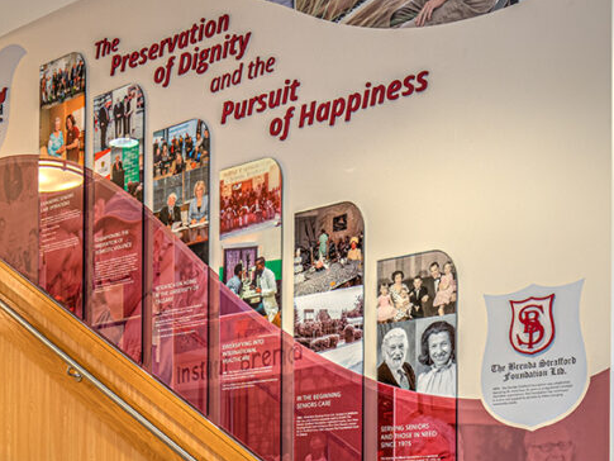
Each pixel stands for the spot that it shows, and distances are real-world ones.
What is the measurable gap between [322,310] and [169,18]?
1811mm

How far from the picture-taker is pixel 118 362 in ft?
18.7

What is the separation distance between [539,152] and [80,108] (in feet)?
9.03

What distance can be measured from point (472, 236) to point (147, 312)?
5.99 feet

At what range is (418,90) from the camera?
15.3 feet

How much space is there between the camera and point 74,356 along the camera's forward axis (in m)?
5.93

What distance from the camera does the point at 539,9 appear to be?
171 inches

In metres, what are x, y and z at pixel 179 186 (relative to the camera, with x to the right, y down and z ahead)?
(-0.58, -0.20, 5.57)

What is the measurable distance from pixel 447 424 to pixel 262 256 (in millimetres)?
1166

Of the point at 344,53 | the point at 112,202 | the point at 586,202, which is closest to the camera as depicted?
the point at 586,202

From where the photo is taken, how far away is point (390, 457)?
448 cm

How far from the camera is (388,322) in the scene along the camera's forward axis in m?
4.57

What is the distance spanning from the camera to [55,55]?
253 inches

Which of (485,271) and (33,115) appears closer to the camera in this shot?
(485,271)

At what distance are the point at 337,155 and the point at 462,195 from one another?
2.10ft

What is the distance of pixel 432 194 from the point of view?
4.55 meters

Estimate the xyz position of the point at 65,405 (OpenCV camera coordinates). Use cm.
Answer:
(-116, 84, 589)

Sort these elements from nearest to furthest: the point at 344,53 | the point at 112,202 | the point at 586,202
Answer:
the point at 586,202 → the point at 344,53 → the point at 112,202

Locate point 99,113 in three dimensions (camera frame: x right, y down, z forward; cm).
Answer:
(-102, -58, 607)

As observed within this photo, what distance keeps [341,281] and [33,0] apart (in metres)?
2.57

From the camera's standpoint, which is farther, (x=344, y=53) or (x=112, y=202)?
(x=112, y=202)

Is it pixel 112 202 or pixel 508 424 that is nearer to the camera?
pixel 508 424

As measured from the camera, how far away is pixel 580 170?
4152 millimetres
